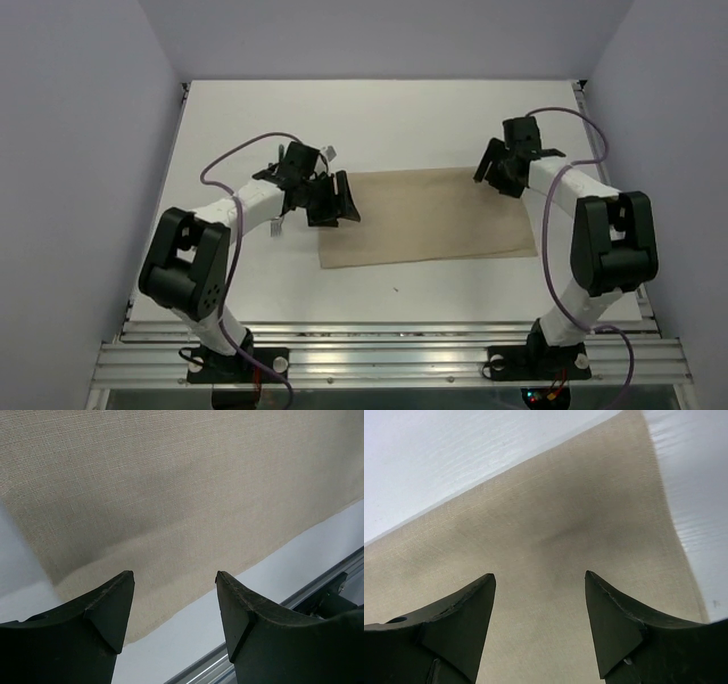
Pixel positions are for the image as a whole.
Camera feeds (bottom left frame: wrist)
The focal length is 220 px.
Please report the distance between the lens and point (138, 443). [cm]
14.1 cm

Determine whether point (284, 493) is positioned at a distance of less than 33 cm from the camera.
yes

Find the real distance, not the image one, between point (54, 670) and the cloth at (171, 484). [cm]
13.5 cm

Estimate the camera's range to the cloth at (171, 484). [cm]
16.6 cm

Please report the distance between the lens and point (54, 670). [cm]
6.2 cm

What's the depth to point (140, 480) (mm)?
152 mm

